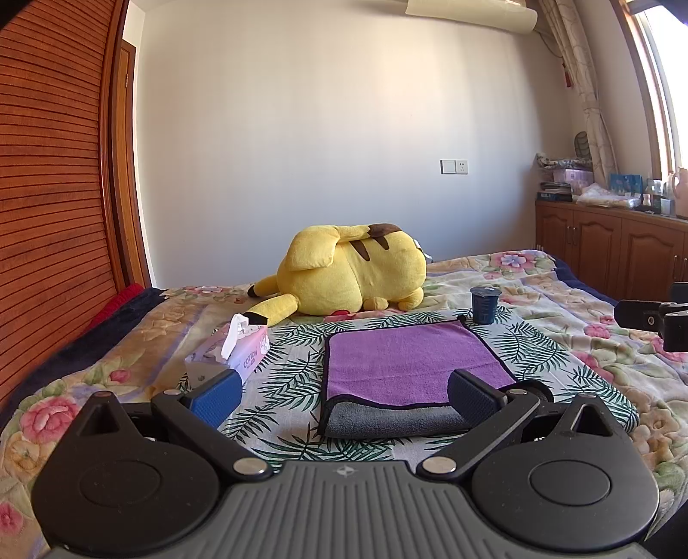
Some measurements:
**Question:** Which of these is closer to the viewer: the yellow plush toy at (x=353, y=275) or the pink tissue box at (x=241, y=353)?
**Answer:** The pink tissue box

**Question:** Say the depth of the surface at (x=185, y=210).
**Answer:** Approx. 1701 millimetres

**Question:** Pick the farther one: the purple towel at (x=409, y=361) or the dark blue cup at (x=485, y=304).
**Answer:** The dark blue cup

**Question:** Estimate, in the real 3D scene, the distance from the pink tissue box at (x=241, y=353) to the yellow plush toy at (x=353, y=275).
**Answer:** Approx. 391 millimetres

